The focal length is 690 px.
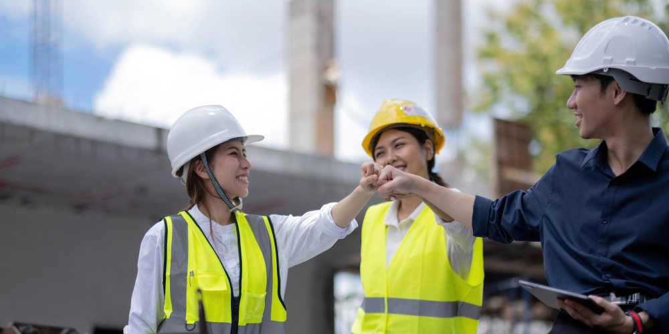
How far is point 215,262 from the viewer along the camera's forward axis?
124 inches

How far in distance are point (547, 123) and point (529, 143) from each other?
432cm

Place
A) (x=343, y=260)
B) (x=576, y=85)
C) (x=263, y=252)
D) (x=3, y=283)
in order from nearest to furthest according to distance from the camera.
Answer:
(x=576, y=85), (x=263, y=252), (x=3, y=283), (x=343, y=260)

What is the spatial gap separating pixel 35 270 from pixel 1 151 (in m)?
2.46

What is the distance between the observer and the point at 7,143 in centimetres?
721

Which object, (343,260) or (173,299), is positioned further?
(343,260)

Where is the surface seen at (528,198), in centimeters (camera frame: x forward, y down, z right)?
(288, 13, 82)

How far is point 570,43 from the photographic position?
16875 millimetres

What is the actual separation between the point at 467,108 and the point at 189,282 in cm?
2046

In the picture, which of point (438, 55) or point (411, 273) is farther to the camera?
point (438, 55)

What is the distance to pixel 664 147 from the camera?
8.39 ft

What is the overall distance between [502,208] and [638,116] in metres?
0.69

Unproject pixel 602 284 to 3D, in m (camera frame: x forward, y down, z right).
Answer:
(2.47, 0.42, 0.97)

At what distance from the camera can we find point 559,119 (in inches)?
623

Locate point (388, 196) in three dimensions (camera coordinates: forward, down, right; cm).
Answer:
(350, 15, 27)

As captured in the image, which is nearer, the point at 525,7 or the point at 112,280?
the point at 112,280

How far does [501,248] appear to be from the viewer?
39.1 feet

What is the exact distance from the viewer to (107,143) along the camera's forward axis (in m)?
7.48

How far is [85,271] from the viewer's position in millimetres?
9766

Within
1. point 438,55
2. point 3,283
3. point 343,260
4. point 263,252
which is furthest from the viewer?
point 438,55

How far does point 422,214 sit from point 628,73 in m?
1.70

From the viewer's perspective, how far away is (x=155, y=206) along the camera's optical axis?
9.97 meters

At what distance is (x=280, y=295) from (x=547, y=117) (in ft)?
47.0
